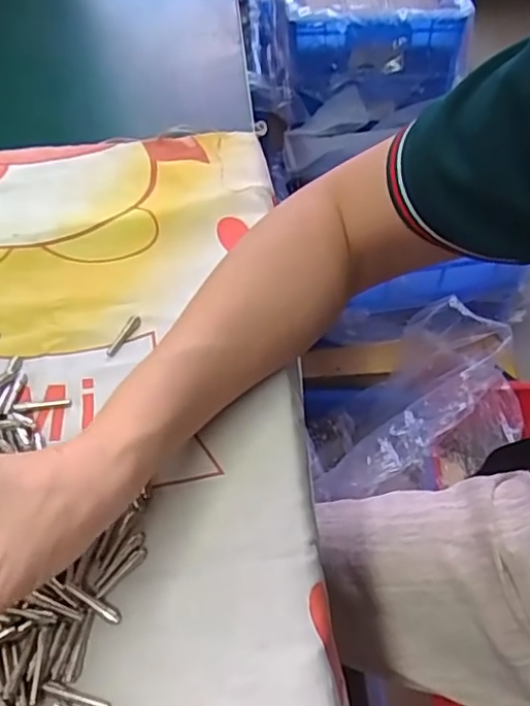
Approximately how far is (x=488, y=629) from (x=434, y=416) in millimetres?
382

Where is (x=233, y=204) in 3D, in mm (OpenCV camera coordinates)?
(-21, -101, 423)

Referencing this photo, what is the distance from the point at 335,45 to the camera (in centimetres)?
98.5

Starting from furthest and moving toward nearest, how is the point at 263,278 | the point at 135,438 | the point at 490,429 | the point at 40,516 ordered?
1. the point at 490,429
2. the point at 263,278
3. the point at 135,438
4. the point at 40,516

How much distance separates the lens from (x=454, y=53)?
3.251 ft

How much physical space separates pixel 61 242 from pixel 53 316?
0.189 ft

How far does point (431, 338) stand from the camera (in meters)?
1.067

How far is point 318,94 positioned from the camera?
3.454 ft

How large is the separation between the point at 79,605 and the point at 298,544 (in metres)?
0.100

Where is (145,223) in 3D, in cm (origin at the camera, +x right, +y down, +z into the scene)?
(-7.7, -8.5, 41.3)

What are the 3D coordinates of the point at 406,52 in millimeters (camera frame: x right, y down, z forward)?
(229, -485, 983)

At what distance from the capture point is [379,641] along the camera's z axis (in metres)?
0.525

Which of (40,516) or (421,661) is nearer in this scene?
(40,516)

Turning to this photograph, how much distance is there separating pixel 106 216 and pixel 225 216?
3.10 inches

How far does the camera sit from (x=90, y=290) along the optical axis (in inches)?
15.46

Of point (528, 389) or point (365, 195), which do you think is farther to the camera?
point (528, 389)

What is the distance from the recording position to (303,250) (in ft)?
1.100

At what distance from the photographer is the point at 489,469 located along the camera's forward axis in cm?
54.0

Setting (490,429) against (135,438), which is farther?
(490,429)

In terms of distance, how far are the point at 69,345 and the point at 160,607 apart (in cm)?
16.0

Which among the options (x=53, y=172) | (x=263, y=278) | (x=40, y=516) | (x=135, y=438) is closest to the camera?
(x=40, y=516)

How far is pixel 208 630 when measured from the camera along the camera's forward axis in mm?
279

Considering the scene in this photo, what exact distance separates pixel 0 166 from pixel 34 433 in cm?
23.1
